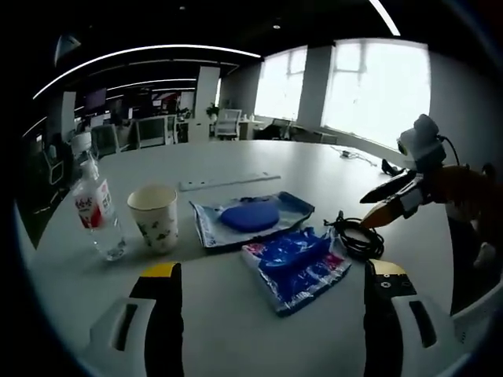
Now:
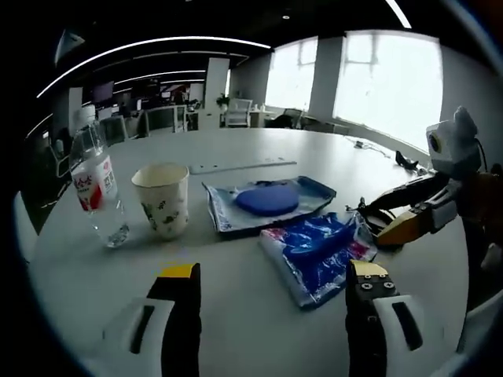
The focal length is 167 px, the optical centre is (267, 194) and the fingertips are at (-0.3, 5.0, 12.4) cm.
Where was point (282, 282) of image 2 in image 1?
[260, 292]
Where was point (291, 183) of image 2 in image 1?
[272, 199]
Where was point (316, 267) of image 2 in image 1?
[291, 278]
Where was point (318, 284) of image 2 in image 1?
[292, 294]
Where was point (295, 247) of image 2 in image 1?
[269, 262]
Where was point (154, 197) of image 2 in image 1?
[148, 218]
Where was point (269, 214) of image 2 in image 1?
[250, 230]
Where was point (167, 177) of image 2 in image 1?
[159, 201]
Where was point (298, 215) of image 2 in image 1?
[276, 231]
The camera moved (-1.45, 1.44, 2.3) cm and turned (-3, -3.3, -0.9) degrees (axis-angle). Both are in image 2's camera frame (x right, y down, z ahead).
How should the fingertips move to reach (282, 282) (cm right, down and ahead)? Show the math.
Same point in image 1: (260, 292)
Lens distortion: too large to triangulate
Estimated depth ≈ 15.4 cm
Right of the camera ≈ 1.5 cm
Down from the camera ≈ 9.1 cm
From the fingertips = (right, down, depth) - fingertips = (1.5, 9.1, 15.4) - (-0.3, 5.0, 12.4) = (1.8, 4.1, 3.0) cm
If I closed now, would that point be between the fingertips? no
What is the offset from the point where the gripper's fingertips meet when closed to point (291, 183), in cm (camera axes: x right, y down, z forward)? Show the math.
Same point in image 1: (272, 199)
Lens distortion: small
With the camera's turn undone = (272, 199) rotated by (3, 3.3, 0.9) degrees = (282, 190)
Parallax in x = 282 - 291 = -9 px, too small to triangulate
Estimated depth ≈ 32.9 cm
Right of the camera = (x - centre x) * depth / focal length = (291 - 267) * 32.9 / 167 = 4.7 cm
Down from the camera = (y - centre y) * depth / focal length = (183 - 194) * 32.9 / 167 = -2.2 cm
From the fingertips = (right, down, depth) - fingertips = (4.7, -2.2, 32.9) - (-0.3, 5.0, 12.4) = (5.0, -7.2, 20.5) cm
If I closed now, would that point be between the fingertips? no
